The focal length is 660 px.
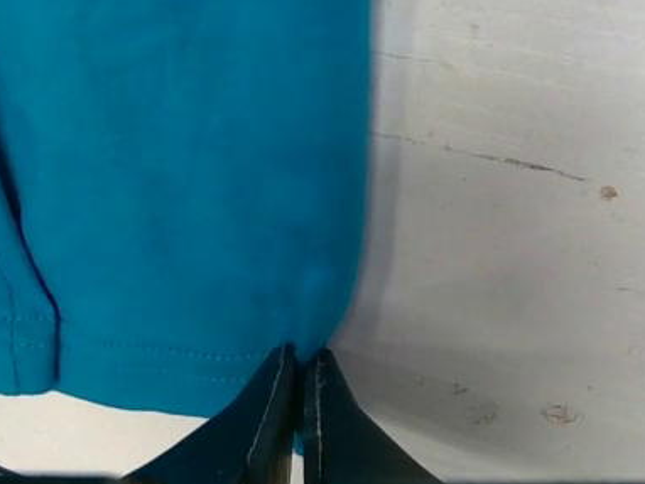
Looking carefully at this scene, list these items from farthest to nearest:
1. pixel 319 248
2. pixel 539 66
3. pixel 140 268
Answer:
pixel 140 268 > pixel 319 248 > pixel 539 66

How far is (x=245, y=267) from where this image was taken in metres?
0.137

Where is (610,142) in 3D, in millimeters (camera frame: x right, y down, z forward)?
(44, -15, 101)

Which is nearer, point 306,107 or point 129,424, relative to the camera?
point 306,107

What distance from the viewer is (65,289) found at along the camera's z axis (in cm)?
16.1

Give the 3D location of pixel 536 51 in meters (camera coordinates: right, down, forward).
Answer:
(0.032, -0.028, 0.100)

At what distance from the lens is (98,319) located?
162 mm

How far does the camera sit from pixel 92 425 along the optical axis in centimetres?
19.7

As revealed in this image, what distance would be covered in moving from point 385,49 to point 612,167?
0.132ft

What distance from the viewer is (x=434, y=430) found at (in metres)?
0.143

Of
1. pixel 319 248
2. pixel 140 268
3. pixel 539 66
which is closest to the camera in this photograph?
pixel 539 66

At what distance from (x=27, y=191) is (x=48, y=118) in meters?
0.021

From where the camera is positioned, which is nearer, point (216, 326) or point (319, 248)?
point (319, 248)

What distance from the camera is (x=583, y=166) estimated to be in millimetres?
105

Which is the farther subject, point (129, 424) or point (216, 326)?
point (129, 424)

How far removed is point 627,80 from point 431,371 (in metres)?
0.068

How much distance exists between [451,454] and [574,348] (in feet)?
0.135

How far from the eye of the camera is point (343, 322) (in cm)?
13.9

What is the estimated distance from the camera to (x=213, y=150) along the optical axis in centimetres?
12.7

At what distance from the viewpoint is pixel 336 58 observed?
4.33 inches

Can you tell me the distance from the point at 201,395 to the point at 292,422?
6.8cm

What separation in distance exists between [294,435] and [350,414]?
0.039 ft

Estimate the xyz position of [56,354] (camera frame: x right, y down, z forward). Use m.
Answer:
(-0.070, 0.030, 0.172)
